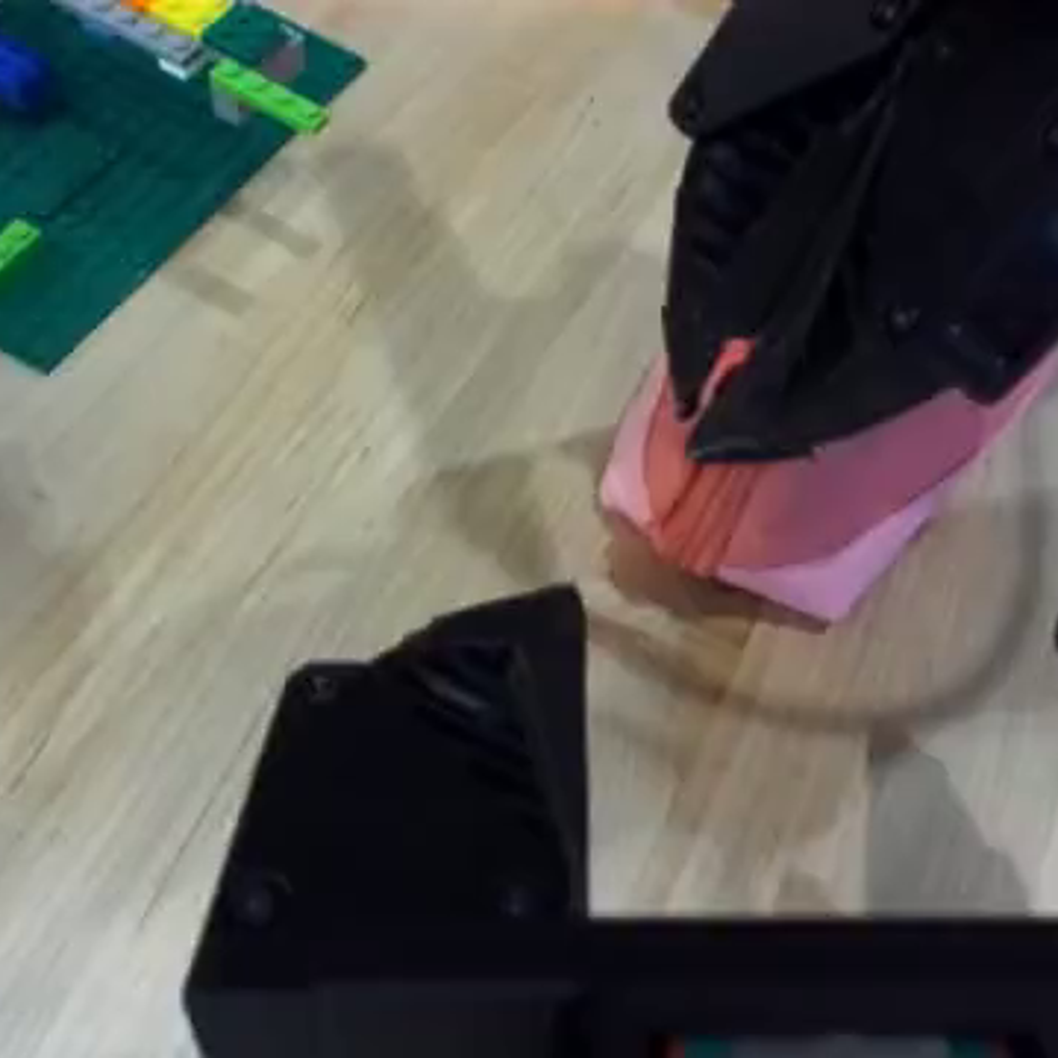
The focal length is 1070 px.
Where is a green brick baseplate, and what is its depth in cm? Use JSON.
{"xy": [242, 83], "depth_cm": 27.9}
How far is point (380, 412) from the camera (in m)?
0.304
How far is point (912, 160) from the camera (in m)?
0.179
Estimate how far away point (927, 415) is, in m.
0.257
